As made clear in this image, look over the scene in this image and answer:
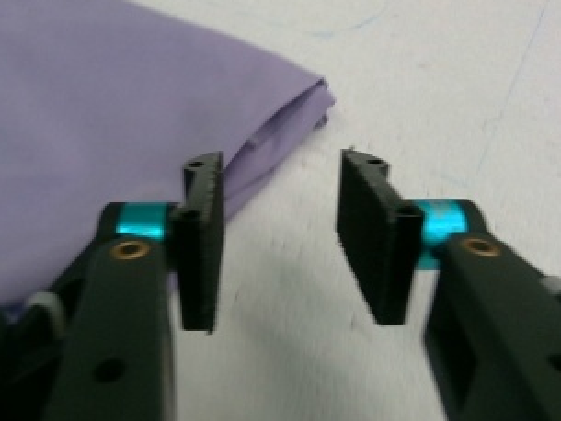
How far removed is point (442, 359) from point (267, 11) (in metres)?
0.196

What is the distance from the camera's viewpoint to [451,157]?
6.42 inches

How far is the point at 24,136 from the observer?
154 millimetres

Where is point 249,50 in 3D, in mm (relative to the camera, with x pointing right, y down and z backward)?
(-13, -67, -167)

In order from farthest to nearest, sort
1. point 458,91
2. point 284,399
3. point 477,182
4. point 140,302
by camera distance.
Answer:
point 458,91 → point 477,182 → point 284,399 → point 140,302

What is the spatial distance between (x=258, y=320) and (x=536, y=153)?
12.7 centimetres

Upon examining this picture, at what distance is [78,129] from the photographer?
0.155m

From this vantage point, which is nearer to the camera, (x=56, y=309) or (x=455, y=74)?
(x=56, y=309)

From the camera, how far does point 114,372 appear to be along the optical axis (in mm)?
50

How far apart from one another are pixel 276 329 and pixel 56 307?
7.5cm

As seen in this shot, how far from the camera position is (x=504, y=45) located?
0.199 metres

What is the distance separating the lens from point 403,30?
0.205 metres

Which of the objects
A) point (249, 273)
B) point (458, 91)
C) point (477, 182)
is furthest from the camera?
point (458, 91)

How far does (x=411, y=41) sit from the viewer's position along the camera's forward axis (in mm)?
200

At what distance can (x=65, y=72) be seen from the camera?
170 mm

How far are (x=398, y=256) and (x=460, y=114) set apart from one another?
0.391ft

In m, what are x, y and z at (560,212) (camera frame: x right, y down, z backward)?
(0.100, 0.001, -0.151)

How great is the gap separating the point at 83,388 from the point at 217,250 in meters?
0.048

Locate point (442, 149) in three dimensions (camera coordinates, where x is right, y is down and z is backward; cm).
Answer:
(6.4, -2.4, -16.5)

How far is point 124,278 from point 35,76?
15.2cm

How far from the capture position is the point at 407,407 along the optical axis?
116 mm

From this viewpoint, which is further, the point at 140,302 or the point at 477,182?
the point at 477,182

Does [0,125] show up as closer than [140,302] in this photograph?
No
